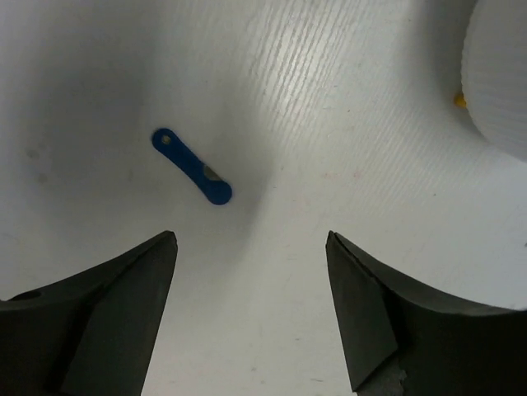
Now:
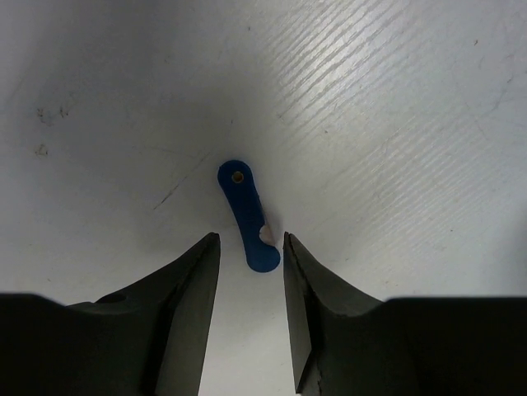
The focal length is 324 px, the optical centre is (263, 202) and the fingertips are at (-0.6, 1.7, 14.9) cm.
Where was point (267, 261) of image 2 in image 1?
[221, 193]
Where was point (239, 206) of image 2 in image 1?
[178, 160]
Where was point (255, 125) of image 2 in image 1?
[159, 99]
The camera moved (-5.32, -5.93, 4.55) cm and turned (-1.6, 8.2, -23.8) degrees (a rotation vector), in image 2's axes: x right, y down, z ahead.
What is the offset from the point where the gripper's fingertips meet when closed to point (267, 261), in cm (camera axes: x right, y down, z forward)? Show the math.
Match in image 1: (221, 193)
Lens distortion: small
Corrected for the turn = (221, 193) rotated by (1.6, -8.2, 23.8) degrees = (183, 157)
Disparity in y = 157 - 261 = -104 px
Pixels from centre = 157 - 202 = -45 px
Depth = (focal length · move down - pixels from centre · move ahead) / disparity = (324 · (-5.93) - (-45) · 4.55) / (-104) = (-1921.32 - (-204.75)) / (-104) = -1716.57 / (-104) = 16.5 cm
Right of the camera = (x - centre x) · depth / focal length = (267 - 263) · 16.5 / 324 = 0.2 cm
Down from the camera = (y - centre y) · depth / focal length = (261 - 202) · 16.5 / 324 = 3.0 cm
Offset = (right, down, depth) - fingertips = (0.2, 3.0, 16.5) - (-0.6, 1.7, 14.9) = (0.8, 1.3, 1.6) cm
Between the fingers? no
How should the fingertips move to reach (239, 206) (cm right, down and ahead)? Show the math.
Match in image 1: (178, 160)
Lens distortion: small
Corrected for the turn = (178, 160) rotated by (1.6, -8.2, 23.8) degrees = (155, 107)
Disparity in y = 107 - 206 = -99 px
Pixels from centre = 107 - 202 = -95 px
Depth = (focal length · move down - pixels from centre · move ahead) / disparity = (324 · (-5.93) - (-95) · 4.55) / (-99) = (-1921.32 - (-432.25)) / (-99) = -1489.07 / (-99) = 15.0 cm
Right of the camera = (x - centre x) · depth / focal length = (239 - 263) · 15.0 / 324 = -1.1 cm
Down from the camera = (y - centre y) · depth / focal length = (206 - 202) · 15.0 / 324 = 0.2 cm
Offset = (right, down, depth) - fingertips = (-1.1, 0.2, 15.0) - (-0.6, 1.7, 14.9) = (-0.5, -1.5, 0.1) cm
Between the fingers? maybe
